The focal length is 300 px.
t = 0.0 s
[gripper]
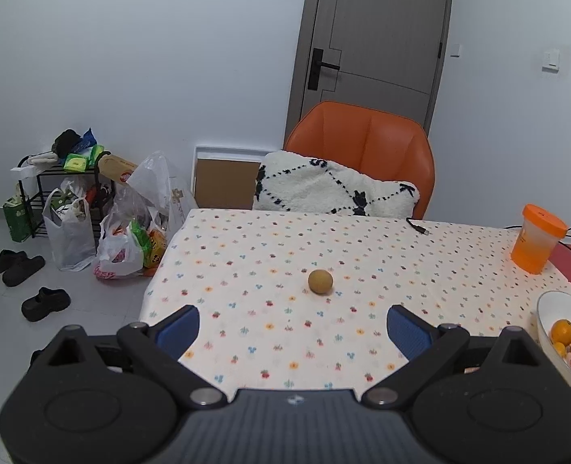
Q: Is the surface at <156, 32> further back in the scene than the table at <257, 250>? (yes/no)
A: Yes
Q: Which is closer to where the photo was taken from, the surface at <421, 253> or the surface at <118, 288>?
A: surface at <421, 253>
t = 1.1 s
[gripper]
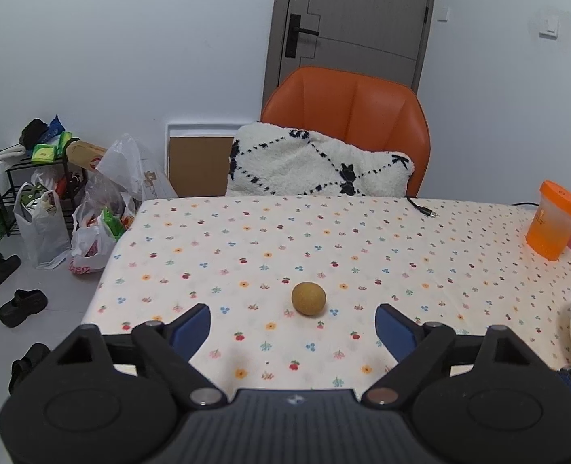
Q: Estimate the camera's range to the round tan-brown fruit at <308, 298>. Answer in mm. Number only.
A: 228
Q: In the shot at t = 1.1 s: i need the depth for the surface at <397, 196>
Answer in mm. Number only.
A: 731
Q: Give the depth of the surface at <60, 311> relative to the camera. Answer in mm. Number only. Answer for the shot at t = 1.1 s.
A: 996
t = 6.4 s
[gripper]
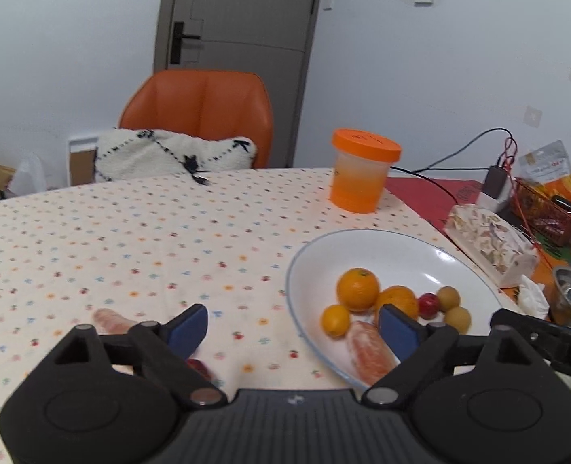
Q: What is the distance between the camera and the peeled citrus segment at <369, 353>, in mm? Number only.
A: 186
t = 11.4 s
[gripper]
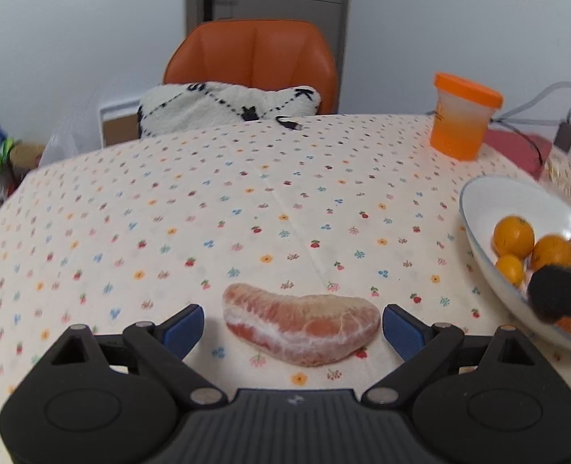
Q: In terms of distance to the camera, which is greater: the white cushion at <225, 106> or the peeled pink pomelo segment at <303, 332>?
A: white cushion
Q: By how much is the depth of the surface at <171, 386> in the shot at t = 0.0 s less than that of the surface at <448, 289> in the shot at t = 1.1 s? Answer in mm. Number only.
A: 213
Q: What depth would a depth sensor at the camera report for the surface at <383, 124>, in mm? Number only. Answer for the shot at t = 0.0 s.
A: 907
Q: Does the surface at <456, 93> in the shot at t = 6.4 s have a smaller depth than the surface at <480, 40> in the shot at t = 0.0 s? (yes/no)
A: Yes
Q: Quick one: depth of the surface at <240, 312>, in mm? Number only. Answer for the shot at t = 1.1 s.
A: 231
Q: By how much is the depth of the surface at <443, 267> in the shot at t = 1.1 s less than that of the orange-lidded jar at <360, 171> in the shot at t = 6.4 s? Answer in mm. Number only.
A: 98
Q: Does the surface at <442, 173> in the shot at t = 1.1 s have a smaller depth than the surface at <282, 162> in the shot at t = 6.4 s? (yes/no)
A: Yes
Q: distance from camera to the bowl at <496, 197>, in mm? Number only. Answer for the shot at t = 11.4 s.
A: 235
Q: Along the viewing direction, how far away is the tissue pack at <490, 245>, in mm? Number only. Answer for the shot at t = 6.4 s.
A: 329
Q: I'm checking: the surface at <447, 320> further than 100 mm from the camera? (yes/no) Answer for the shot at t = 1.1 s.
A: Yes
